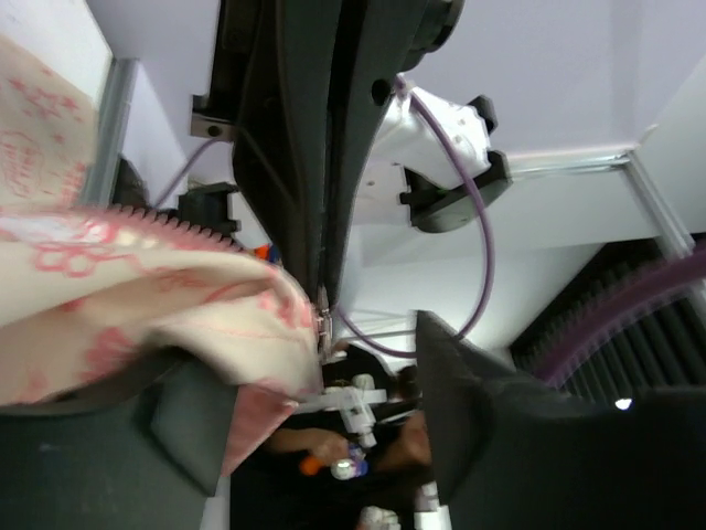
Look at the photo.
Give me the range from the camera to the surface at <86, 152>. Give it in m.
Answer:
0.370 m
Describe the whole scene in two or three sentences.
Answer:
A dark gripper is close to a piece of pale cloth with a pink or red printed pattern and a toothed edge. Behind it are white walls and ceiling, a purple cable and other robot-like equipment. A person in dark clothing is partly visible in the background.
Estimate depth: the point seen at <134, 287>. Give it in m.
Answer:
0.106 m
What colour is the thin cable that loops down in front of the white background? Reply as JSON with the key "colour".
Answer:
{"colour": "purple"}
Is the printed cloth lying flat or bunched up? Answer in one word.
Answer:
Bunched
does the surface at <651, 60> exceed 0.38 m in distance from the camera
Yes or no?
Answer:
yes
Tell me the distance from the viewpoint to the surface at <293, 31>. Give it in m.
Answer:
0.133 m
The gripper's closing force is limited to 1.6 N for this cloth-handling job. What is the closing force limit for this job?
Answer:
The closing force limit is 1.6 N.
